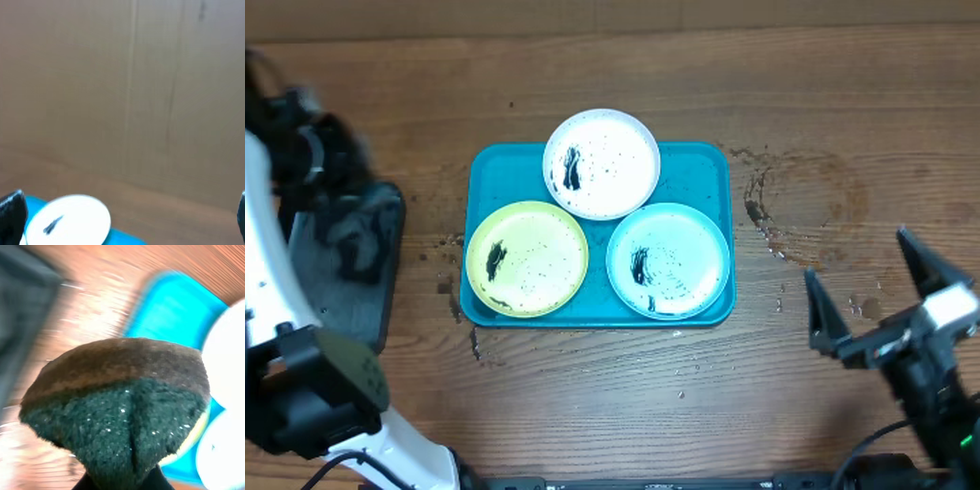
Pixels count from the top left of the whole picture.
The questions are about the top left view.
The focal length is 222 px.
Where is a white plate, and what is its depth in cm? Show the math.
Position in the image: (75, 218)
Endpoints: (32, 219), (110, 219)
Size in pixels = 110 - 32 = 78 px
True size: about 19.1 cm
Depth = focal length * true size / size in pixels = 222 * 19.1 / 78 = 54.4 cm
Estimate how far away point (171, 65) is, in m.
0.607
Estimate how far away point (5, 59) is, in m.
0.855
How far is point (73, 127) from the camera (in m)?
0.795
